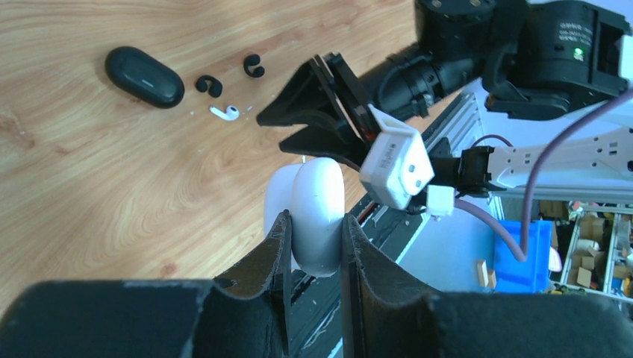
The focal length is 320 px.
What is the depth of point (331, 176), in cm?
13.5
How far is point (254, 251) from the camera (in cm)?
10.1
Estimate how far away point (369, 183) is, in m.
0.219
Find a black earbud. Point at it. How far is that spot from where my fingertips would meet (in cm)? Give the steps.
Where the fingertips would meet: pixel (319, 219), depth ≈ 14.9 cm
Black earbud: pixel (205, 78), depth ≈ 33.8 cm
Forward = object depth - fingertip depth = 33.8 - 14.9 = 18.9 cm
Right of the fingertips ≈ -12.1 cm
Down from the fingertips ≈ -12.6 cm
Straight-line distance = √(forward² + right² + down²) = √(18.9² + (-12.1)² + (-12.6)²) = 25.7 cm
